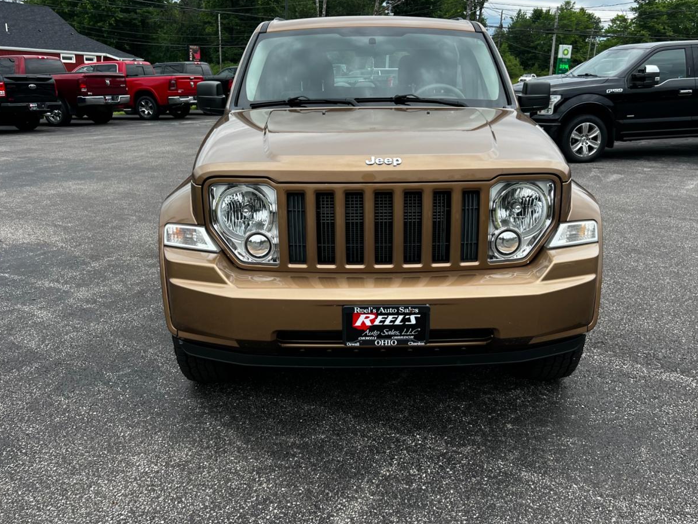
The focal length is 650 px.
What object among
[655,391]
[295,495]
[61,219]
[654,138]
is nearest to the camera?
[295,495]

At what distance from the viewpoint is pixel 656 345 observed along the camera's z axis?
3.90 meters

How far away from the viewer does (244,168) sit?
2703 mm

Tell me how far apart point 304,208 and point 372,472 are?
3.68 feet

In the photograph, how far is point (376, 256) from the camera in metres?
2.73

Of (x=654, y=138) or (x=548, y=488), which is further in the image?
(x=654, y=138)

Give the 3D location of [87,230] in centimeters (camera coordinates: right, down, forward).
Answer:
(-272, -32, 689)

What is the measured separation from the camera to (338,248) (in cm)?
269

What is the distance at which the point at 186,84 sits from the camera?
2193 centimetres

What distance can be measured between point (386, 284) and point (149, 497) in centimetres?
124

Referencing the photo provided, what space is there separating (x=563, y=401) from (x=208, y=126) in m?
18.6

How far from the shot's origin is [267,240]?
2.74 m

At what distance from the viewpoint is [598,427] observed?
118 inches

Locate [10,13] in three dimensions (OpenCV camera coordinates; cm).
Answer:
(-2610, -1919, 5111)

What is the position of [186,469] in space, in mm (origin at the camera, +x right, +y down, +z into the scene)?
(-675, 863, 2740)

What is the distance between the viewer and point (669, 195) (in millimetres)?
8506

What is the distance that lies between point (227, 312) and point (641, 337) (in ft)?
8.87

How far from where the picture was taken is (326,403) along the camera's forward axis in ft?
10.7

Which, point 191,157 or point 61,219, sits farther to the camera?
point 191,157

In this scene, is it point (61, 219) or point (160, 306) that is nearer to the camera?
point (160, 306)

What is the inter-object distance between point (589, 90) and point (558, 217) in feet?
28.8

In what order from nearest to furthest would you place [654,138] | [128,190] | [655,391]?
[655,391] → [128,190] → [654,138]

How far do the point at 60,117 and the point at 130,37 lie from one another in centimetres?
5610
